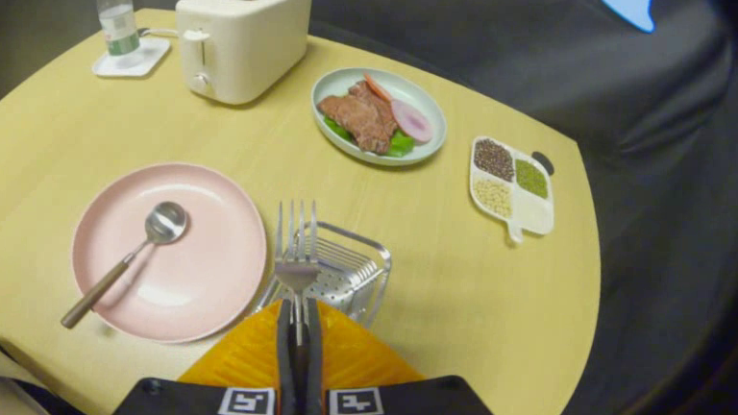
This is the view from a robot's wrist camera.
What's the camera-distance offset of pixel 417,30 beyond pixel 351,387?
Pixel 417,30 is 50 centimetres farther back.
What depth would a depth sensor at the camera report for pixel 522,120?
About 59 centimetres from the camera.
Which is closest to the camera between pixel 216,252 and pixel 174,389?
Looks like pixel 174,389.
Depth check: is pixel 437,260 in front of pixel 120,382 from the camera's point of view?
No
